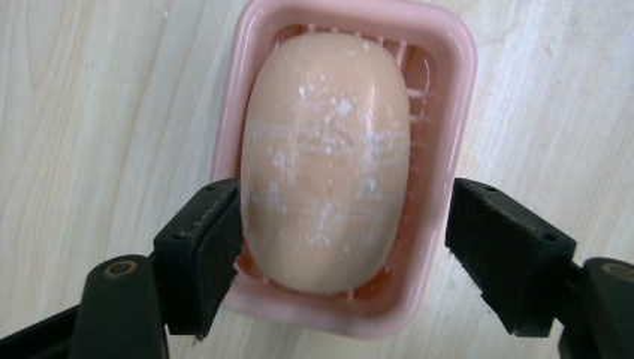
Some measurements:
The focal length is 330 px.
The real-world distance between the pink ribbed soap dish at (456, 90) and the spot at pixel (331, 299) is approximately 3.5 inches.
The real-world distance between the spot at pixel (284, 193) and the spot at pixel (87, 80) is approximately 4.5 inches.
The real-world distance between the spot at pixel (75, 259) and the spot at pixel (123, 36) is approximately 4.3 inches.
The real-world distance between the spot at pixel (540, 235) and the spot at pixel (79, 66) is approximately 7.3 inches.
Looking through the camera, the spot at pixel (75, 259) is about 6.2 inches away.
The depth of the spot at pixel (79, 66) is 5.8 inches.
